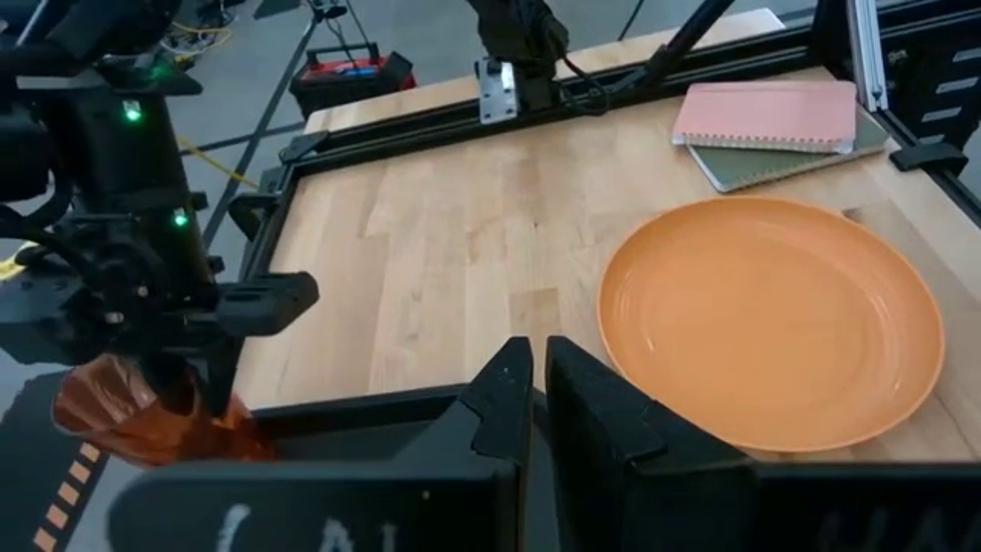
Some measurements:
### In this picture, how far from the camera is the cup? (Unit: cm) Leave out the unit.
32.2

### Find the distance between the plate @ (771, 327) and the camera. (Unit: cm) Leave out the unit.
43.1

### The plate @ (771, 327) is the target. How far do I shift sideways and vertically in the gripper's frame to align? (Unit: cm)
right 23.1; down 12.9

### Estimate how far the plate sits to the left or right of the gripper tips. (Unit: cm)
right 23.1

